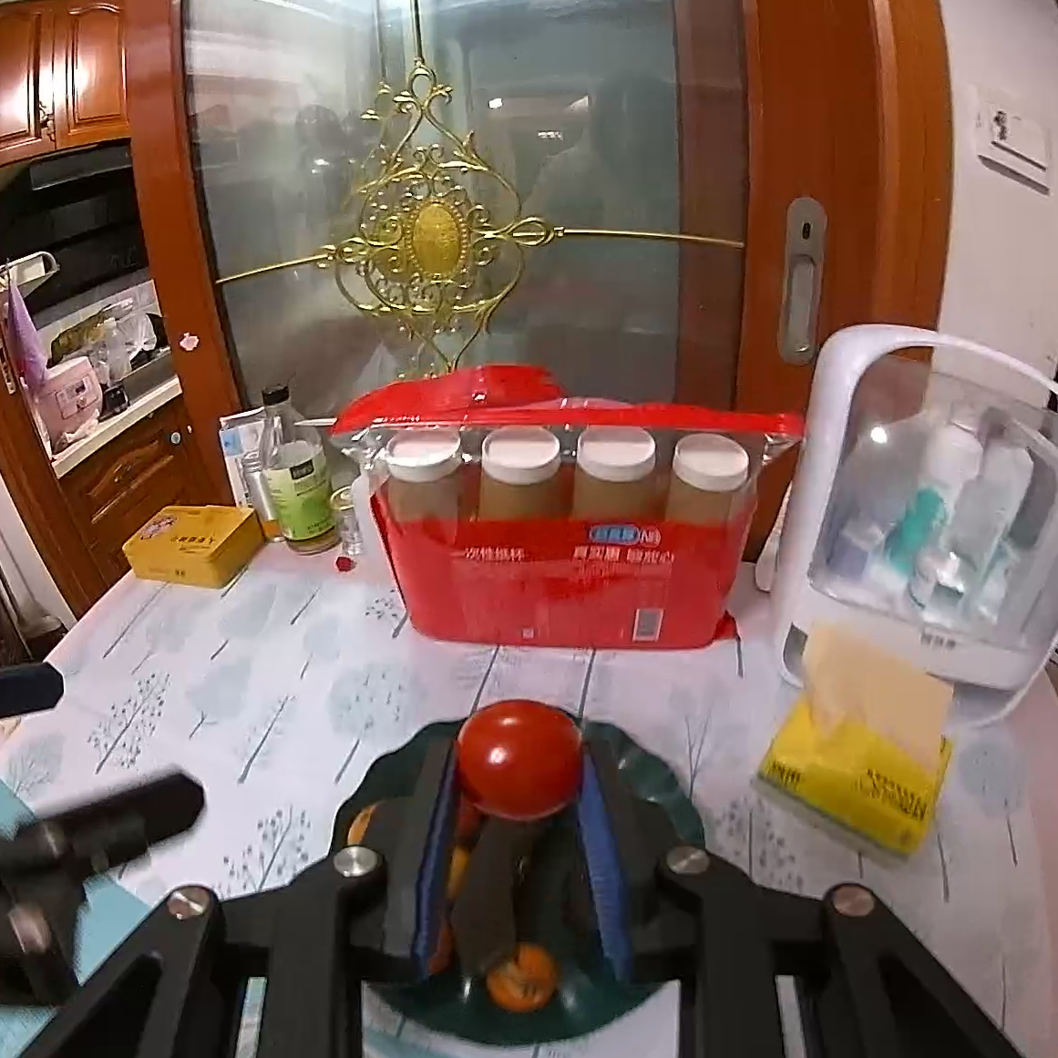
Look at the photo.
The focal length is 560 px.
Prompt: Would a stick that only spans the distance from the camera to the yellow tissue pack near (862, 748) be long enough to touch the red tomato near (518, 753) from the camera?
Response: yes

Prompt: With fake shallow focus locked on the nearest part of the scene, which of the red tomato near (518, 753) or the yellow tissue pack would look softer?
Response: the yellow tissue pack

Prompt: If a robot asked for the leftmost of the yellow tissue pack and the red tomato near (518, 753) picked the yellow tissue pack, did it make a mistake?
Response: yes

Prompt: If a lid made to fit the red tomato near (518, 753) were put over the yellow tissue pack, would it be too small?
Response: yes

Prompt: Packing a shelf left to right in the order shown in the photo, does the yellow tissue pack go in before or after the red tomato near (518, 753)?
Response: after

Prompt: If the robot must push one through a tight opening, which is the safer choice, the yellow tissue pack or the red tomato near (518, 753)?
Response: the red tomato

